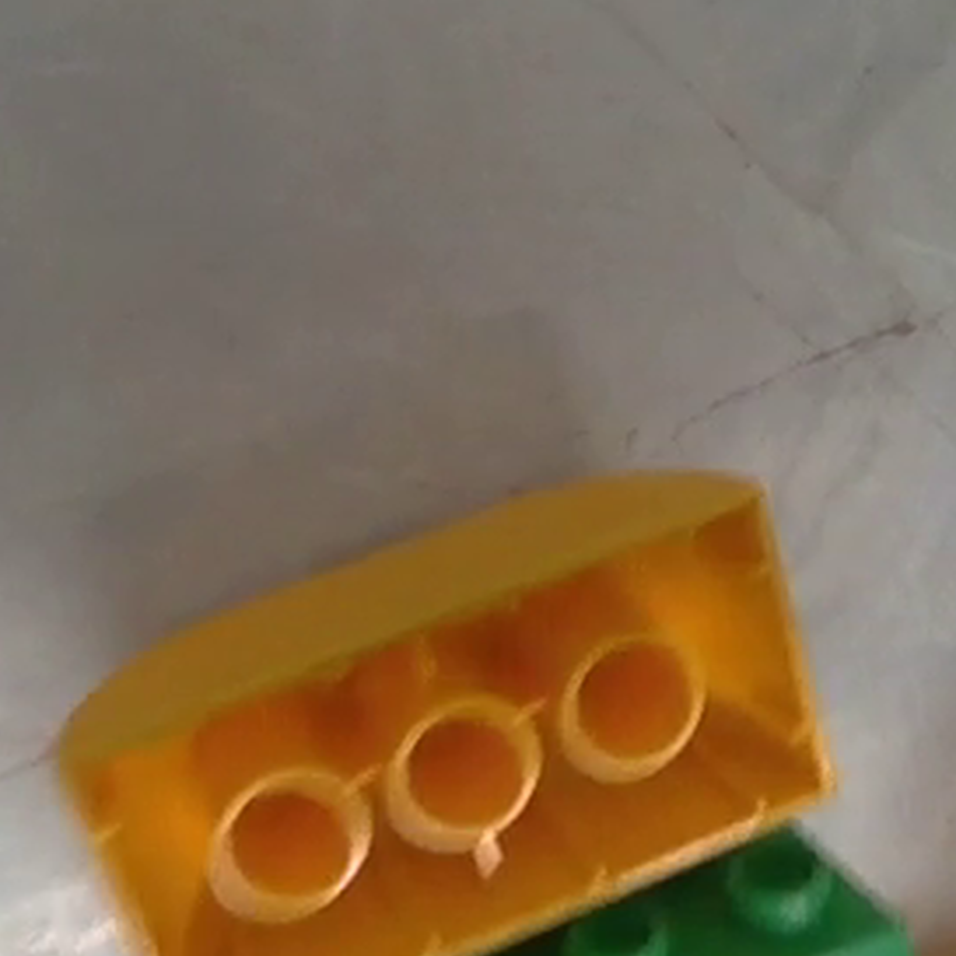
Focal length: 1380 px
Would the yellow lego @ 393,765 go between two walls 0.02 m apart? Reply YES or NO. NO
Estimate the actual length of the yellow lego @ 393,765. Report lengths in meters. 0.063 m
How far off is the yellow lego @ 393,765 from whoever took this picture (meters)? 0.117 m
